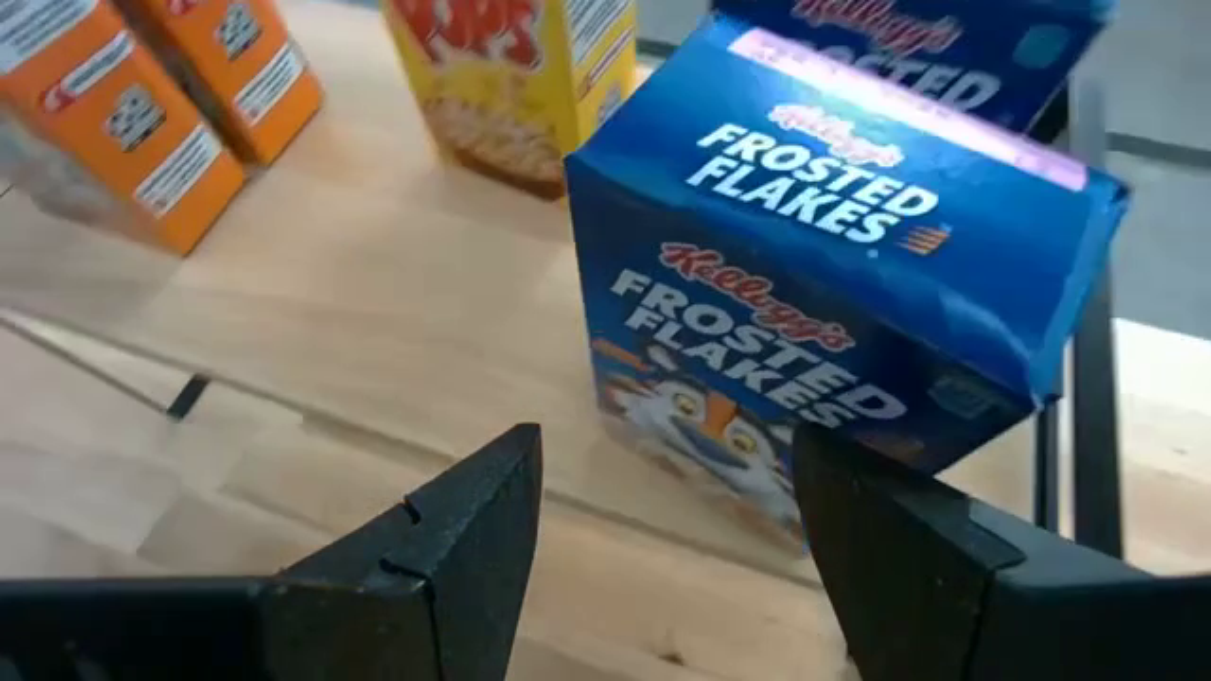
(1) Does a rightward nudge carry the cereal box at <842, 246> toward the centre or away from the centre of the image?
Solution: away from the centre
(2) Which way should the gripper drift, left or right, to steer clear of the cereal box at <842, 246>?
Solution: left
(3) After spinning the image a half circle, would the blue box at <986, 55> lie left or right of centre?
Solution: left
